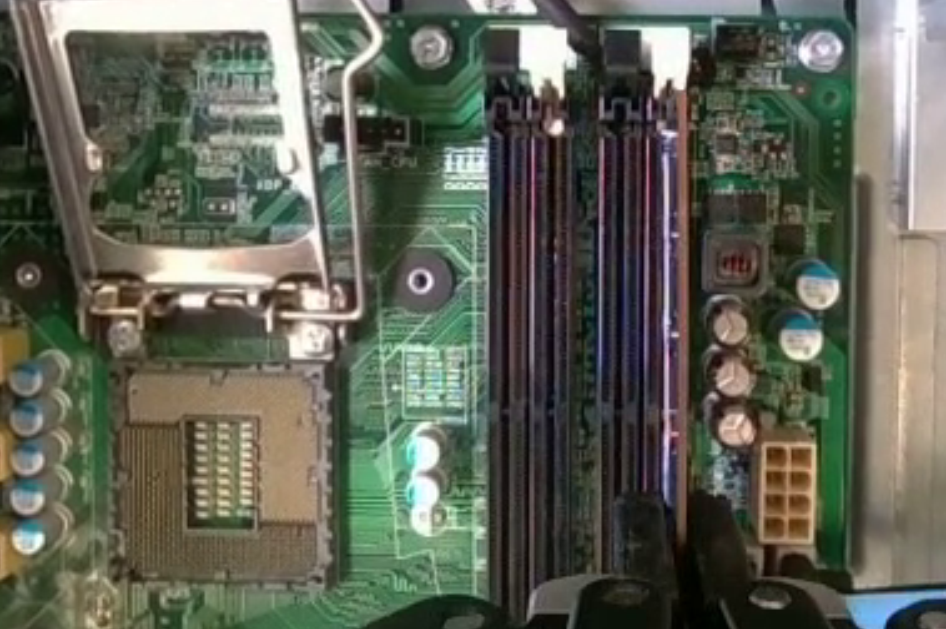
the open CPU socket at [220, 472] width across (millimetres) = 40
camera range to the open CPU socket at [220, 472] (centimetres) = 19
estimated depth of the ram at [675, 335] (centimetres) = 18
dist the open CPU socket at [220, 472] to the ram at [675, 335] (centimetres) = 9
